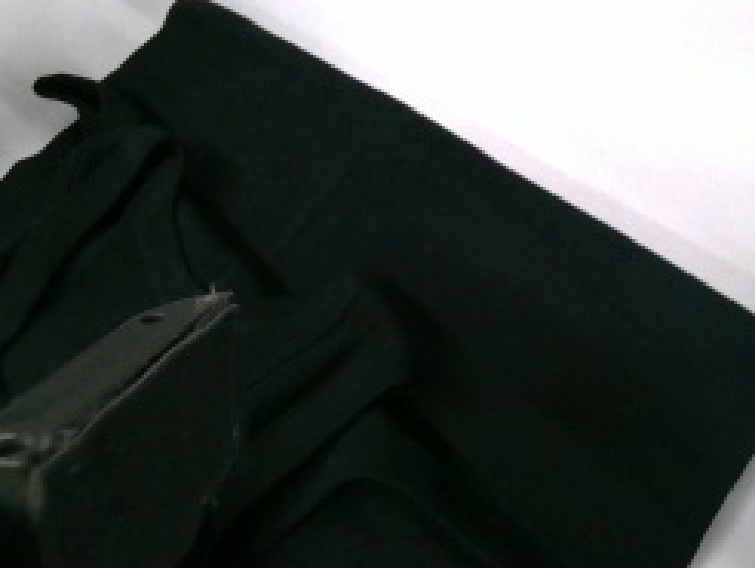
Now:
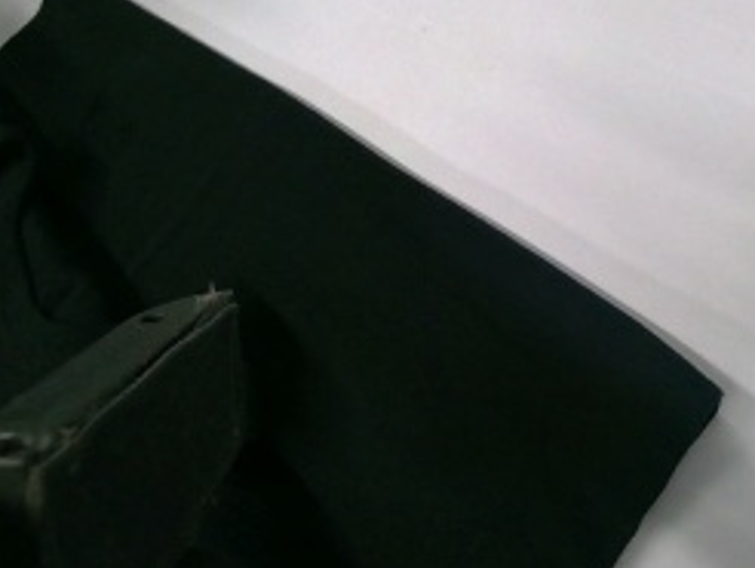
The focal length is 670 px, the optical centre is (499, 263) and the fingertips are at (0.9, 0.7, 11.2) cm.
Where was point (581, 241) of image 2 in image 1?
[676, 236]
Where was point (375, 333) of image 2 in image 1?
[501, 312]
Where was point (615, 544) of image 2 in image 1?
[723, 486]
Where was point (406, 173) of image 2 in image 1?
[520, 178]
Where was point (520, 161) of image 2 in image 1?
[619, 168]
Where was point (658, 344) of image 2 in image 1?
[751, 322]
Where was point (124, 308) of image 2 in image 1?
[271, 288]
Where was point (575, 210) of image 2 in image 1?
[669, 210]
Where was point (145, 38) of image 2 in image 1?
[266, 54]
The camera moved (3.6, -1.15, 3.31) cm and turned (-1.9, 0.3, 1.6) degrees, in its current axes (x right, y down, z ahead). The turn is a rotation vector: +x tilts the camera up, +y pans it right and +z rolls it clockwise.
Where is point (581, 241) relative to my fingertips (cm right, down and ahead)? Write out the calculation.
Same point in image 1: (676, 236)
Lens distortion: small
Without the rotation = (676, 236) rotated by (1.9, -0.3, -1.6) degrees = (671, 209)
Disparity in x = 671 - 581 = 90 px
Pixels from centre = 671 - 499 = 172 px
Depth = (focal length · move right - pixels from centre · move ahead) / disparity = (670 · 3.6 - 172 · 3.31) / 90 = (2412 - 569.32) / 90 = 1842.68 / 90 = 20.5 cm
Right of the camera = (x - centre x) · depth / focal length = (581 - 499) · 20.5 / 670 = 2.5 cm
Down from the camera = (y - centre y) · depth / focal length = (241 - 263) · 20.5 / 670 = -0.7 cm
Offset = (right, down, depth) - fingertips = (2.5, -0.7, 20.5) - (0.9, 0.7, 11.2) = (1.6, -1.4, 9.3) cm
Between the fingers? no
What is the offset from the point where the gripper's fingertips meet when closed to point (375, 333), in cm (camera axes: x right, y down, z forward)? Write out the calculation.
Same point in image 1: (501, 312)
Lens distortion: small
Without the rotation = (501, 312) rotated by (1.9, -0.3, -1.6) degrees = (499, 290)
Disparity in x = 499 - 375 = 124 px
Pixels from centre = 499 - 499 = 0 px
Depth = (focal length · move right - pixels from centre · move ahead) / disparity = (670 · 3.6 - 0 · 3.31) / 124 = (2412 - 0) / 124 = 2412 / 124 = 19.5 cm
Right of the camera = (x - centre x) · depth / focal length = (375 - 499) · 19.5 / 670 = -3.6 cm
Down from the camera = (y - centre y) · depth / focal length = (333 - 263) · 19.5 / 670 = 2.0 cm
Offset = (right, down, depth) - fingertips = (-3.6, 2.0, 19.5) - (0.9, 0.7, 11.2) = (-4.5, 1.3, 8.3) cm
Between the fingers? no
